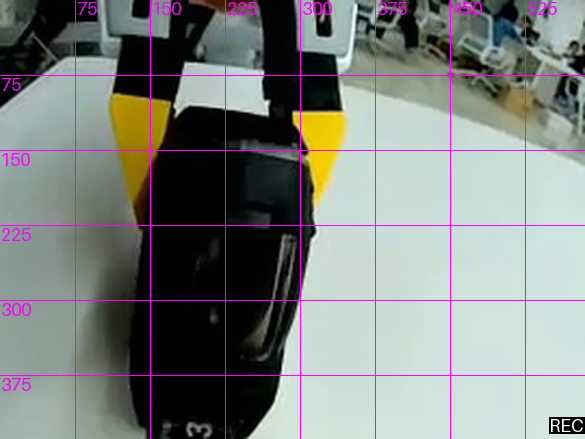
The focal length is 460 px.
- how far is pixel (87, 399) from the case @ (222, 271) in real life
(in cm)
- 7 cm.
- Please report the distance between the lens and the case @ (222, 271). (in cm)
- 11 cm.
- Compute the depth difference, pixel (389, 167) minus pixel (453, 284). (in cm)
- 10 cm.
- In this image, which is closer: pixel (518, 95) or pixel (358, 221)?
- Pixel (358, 221).
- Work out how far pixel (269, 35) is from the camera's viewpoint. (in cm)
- 17 cm.
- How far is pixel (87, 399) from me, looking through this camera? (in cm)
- 13 cm.
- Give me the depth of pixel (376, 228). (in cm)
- 26 cm.
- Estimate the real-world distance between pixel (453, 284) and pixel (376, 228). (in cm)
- 5 cm.
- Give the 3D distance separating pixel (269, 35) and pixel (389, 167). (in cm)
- 18 cm.
